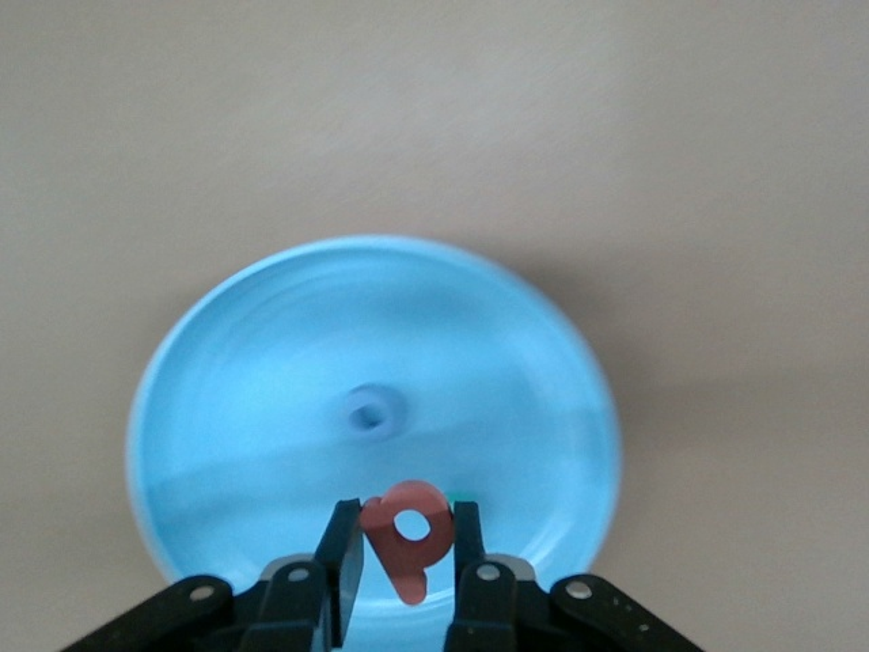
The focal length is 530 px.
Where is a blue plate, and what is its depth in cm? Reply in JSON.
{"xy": [350, 367], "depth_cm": 22.4}
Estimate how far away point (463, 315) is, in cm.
21.7
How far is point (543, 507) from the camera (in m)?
0.23
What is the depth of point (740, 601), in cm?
26.1
